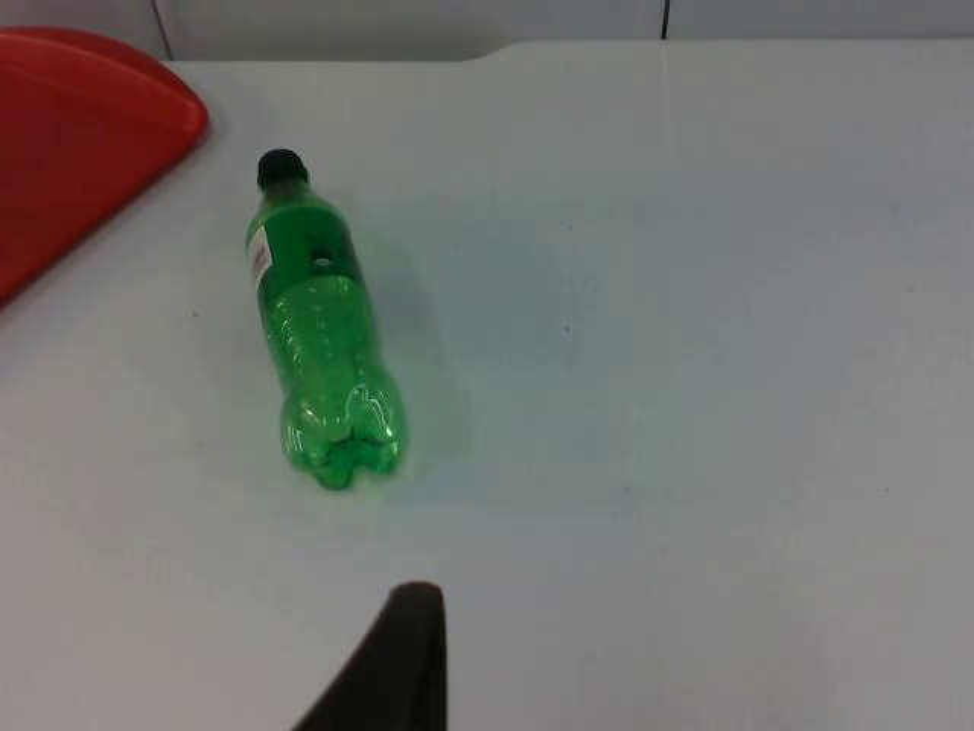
From which side should air be blown at the red tray located at (96, 118) to move it away from the photo's middle, left or right? right
In an upside-down mirrored copy of this picture, flipped only top to bottom, which half holds the part of the red tray located at (96, 118): left or right? left
